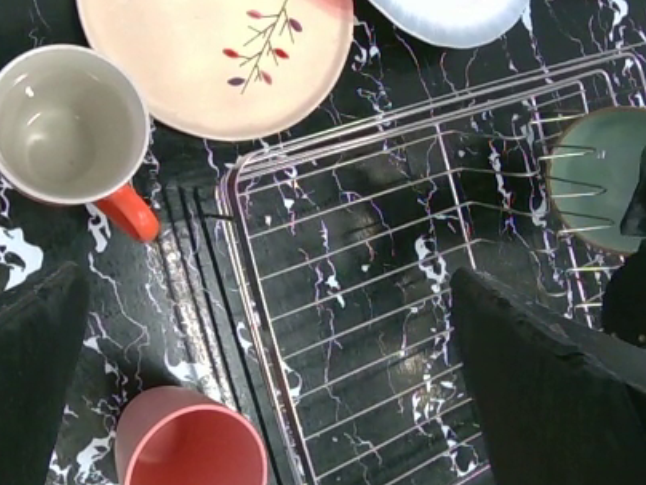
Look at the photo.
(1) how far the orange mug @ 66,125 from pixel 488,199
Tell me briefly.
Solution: Straight-line distance, the orange mug @ 66,125 to pixel 488,199: 14.0 inches.
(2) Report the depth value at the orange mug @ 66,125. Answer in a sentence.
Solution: The z-distance from the camera to the orange mug @ 66,125 is 15.3 inches.
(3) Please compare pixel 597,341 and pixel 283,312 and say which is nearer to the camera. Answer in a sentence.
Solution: Measured from the camera, the closer of pixel 597,341 and pixel 283,312 is pixel 597,341.
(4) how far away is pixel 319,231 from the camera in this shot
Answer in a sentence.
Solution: Along the camera's viewing axis, pixel 319,231 is 19.0 inches out.
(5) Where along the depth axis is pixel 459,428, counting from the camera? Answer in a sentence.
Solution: The distance from the camera to pixel 459,428 is 21.4 inches.
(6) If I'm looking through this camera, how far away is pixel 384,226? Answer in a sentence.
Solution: Measured from the camera, pixel 384,226 is 20.1 inches away.
